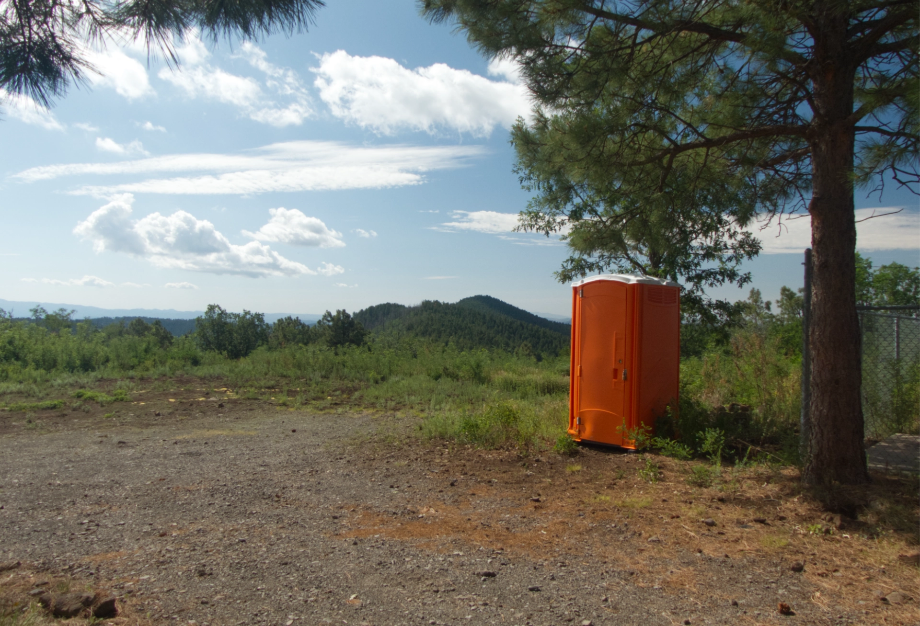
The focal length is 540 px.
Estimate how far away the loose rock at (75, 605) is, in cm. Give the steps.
Edge pixels: (52, 605), (93, 602)
True size: about 18.9 cm
Size in the image = sqrt((93 - 52)^2 + (605 - 602)^2) = 41 px
Distance from the camera = focal length * true size / size in the image = 540 * 18.9 / 41 = 248.9 cm
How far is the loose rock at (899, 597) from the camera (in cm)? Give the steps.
Edge pixels: (882, 597), (912, 597)
True size: about 15.5 cm
Size in the image = 912 - 882 = 30 px
Distance from the camera = focal length * true size / size in the image = 540 * 15.5 / 30 = 279.0 cm
